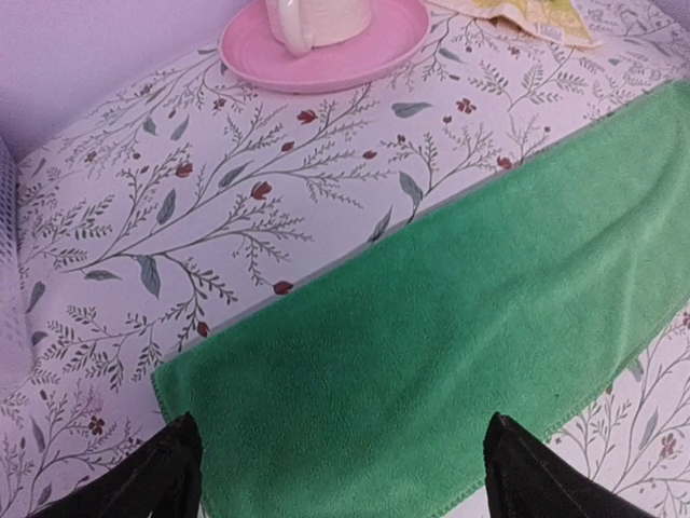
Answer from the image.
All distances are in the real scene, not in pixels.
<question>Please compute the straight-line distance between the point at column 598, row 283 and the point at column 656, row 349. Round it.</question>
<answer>approx 6 cm</answer>
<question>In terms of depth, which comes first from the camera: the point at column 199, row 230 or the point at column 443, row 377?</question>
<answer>The point at column 443, row 377, it seems.</answer>
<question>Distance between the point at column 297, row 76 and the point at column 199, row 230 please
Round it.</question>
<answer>approx 16 cm</answer>
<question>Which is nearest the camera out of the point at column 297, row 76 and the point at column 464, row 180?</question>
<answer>The point at column 464, row 180.</answer>
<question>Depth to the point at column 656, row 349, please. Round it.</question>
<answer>Somewhere near 17 cm.</answer>
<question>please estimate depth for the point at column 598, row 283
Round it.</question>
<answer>Looks like 20 cm.</answer>
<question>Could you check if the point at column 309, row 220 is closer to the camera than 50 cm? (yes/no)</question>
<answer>Yes</answer>
